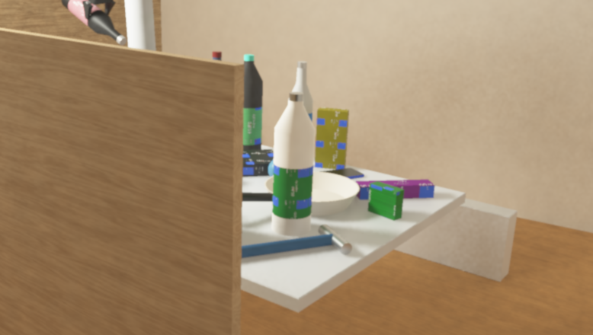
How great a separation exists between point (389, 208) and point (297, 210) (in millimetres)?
256

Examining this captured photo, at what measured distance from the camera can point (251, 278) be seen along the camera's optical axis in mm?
1211

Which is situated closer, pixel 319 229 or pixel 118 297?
pixel 118 297

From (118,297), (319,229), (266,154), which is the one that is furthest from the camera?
(266,154)

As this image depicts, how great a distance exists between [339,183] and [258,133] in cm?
40.5

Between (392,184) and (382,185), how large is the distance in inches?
5.22

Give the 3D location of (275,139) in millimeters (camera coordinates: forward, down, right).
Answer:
(1378, -60, -45)

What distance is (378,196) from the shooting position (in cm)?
154.6

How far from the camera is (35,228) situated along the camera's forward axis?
125.7 centimetres

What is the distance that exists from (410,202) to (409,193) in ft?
0.118

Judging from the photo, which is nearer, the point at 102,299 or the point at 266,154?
the point at 102,299

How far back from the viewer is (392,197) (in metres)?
1.516

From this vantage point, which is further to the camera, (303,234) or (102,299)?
(303,234)

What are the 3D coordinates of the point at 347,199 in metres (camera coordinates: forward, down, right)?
(1.544, 0.078, 0.124)

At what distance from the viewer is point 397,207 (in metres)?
1.521

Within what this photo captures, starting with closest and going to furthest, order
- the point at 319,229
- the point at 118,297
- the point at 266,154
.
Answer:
the point at 118,297, the point at 319,229, the point at 266,154

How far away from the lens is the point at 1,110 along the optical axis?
123.7cm

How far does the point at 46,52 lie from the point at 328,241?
0.659 m

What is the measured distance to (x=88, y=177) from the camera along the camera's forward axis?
1.115m

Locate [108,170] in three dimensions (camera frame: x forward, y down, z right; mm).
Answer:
(1077, 6, -315)

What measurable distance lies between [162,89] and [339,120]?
3.168ft

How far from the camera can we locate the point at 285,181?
137.9 centimetres

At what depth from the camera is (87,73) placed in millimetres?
1055
